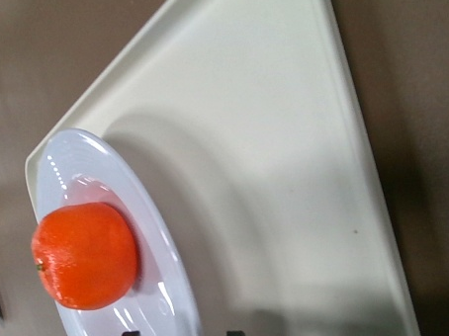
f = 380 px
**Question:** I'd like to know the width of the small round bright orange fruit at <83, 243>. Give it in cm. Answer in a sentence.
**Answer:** To fit around the small round bright orange fruit at <83, 243>, the fingers should spread 6.1 centimetres.

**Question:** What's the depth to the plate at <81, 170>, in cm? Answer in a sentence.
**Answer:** The plate at <81, 170> lies at roughly 24.4 centimetres from the camera.

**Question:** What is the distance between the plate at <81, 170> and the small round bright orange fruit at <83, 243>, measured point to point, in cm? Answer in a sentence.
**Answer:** The distance from the plate at <81, 170> to the small round bright orange fruit at <83, 243> is 5.0 centimetres.

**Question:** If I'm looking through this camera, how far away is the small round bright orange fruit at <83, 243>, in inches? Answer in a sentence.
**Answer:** The small round bright orange fruit at <83, 243> is at a depth of 8.9 inches.

